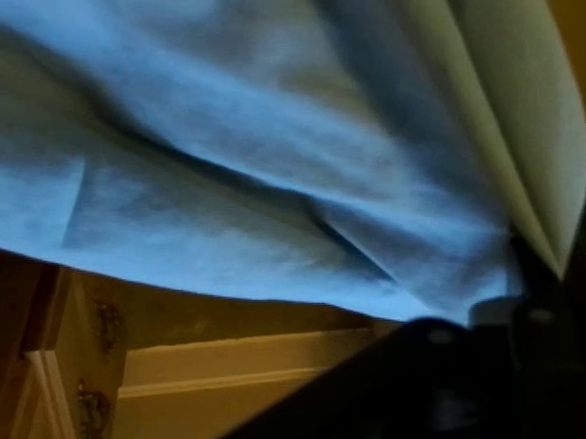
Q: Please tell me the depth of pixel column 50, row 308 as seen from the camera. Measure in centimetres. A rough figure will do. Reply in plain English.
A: Relative to the camera, pixel column 50, row 308 sits at a depth of 77 cm.
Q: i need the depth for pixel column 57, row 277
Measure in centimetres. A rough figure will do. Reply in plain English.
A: Along the camera's viewing axis, pixel column 57, row 277 is 80 cm out.
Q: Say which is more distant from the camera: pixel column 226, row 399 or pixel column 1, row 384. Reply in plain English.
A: Looking at pixel column 226, row 399 and pixel column 1, row 384, the one further back is pixel column 226, row 399.
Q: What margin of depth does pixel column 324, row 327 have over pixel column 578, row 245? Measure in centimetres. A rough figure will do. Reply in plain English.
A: Seen from the camera, pixel column 324, row 327 lies further off than pixel column 578, row 245 by about 116 cm.
